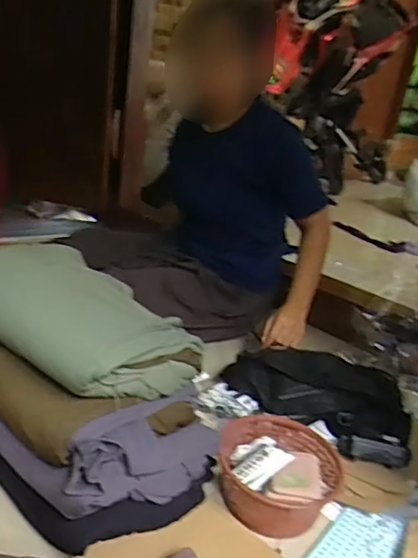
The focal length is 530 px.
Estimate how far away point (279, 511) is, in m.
0.807
